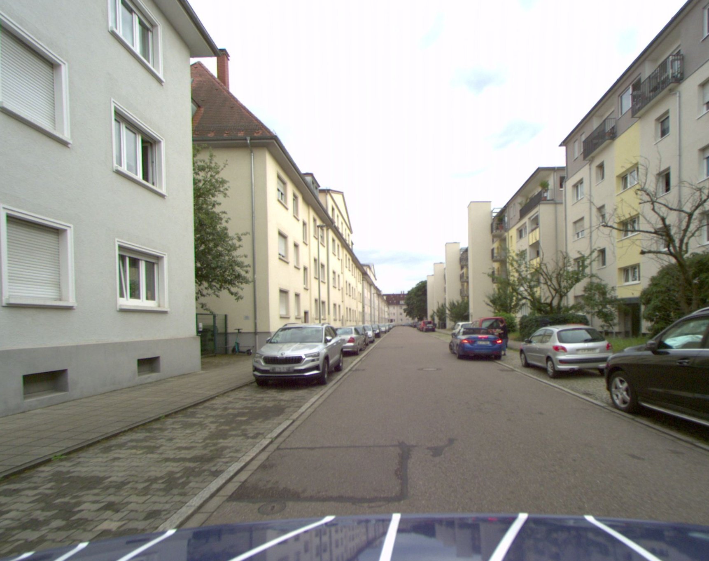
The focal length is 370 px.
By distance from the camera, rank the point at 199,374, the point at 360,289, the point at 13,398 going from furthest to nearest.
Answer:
the point at 360,289 → the point at 199,374 → the point at 13,398

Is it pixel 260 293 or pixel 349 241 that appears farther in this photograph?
pixel 349 241

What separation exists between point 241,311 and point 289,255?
4.89m

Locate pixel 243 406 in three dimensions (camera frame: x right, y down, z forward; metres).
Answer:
(-2.28, 2.66, 7.91)

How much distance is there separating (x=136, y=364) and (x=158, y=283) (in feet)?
7.72

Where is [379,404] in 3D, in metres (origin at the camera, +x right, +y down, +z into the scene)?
(0.55, 2.54, 7.43)

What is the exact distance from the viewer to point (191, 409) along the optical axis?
294 inches

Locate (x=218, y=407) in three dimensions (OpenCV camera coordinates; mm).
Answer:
(-2827, 2689, 8022)

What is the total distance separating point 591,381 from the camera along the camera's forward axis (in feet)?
31.4

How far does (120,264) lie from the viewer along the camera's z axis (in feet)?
32.3

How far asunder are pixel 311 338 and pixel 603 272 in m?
20.2

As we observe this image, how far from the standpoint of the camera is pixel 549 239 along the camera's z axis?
108 feet

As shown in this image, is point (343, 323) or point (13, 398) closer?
point (13, 398)

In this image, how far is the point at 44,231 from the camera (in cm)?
755

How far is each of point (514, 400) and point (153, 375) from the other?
8.93m

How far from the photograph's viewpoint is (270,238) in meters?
19.3

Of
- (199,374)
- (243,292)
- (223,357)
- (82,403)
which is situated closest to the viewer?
(82,403)

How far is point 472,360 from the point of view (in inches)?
556

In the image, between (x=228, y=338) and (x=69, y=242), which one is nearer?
(x=69, y=242)

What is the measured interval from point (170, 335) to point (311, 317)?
16.5m

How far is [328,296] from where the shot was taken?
33.1 m

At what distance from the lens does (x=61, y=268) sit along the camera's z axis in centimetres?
784

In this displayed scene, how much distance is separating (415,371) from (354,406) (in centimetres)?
562
